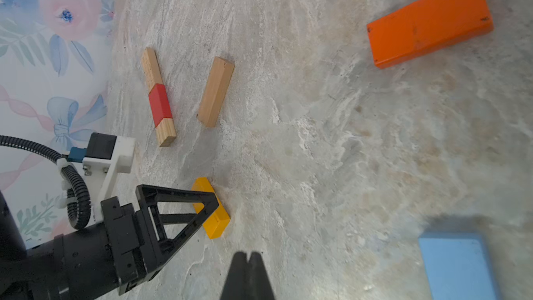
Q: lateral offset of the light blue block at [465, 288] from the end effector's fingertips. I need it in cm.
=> 11.4 centimeters to the right
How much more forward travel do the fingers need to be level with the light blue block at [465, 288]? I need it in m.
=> about 0.026 meters
